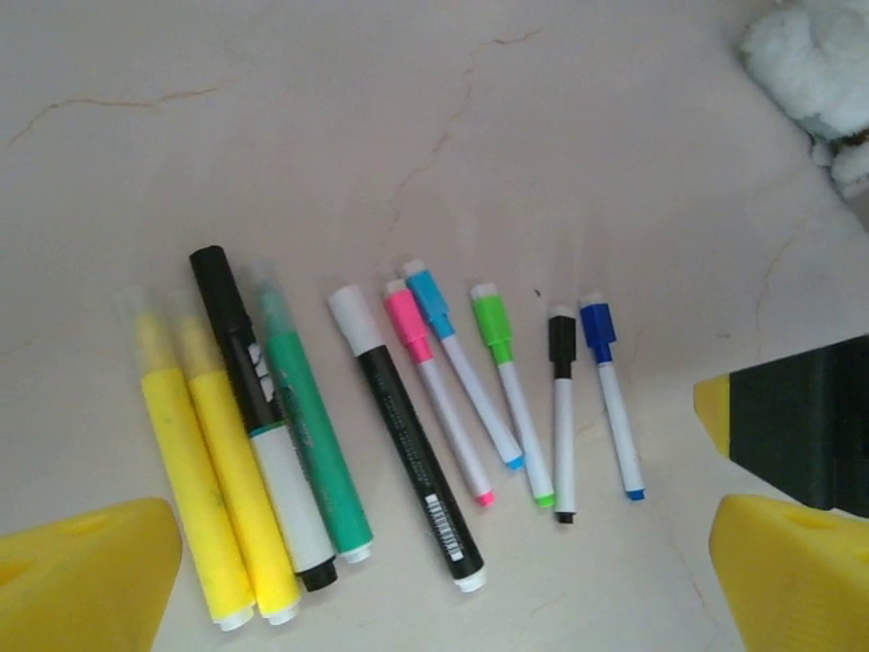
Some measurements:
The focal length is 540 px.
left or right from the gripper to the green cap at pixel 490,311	right
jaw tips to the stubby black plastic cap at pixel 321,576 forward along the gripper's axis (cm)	7
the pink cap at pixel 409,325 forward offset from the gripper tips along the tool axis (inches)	6
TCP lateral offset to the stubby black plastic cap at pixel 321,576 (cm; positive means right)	-5
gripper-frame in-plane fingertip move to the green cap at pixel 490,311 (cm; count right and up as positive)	(3, -4)
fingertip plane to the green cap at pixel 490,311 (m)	0.18
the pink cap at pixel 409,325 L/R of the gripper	left
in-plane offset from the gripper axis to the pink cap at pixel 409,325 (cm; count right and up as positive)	(-1, -4)
